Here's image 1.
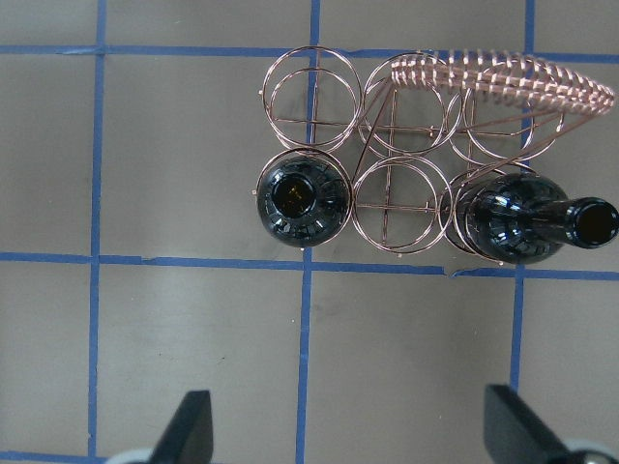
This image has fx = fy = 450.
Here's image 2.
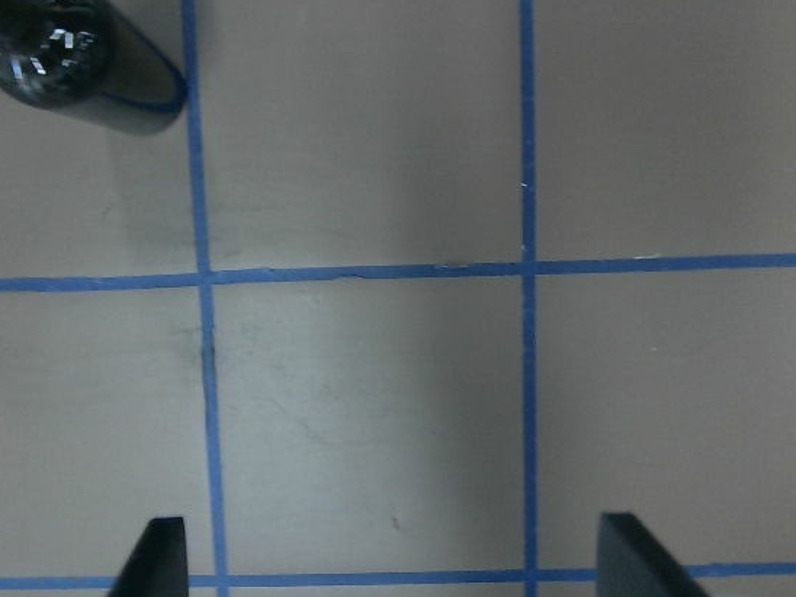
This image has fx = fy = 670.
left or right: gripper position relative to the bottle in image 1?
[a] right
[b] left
b
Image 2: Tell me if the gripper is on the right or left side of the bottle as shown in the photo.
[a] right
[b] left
a
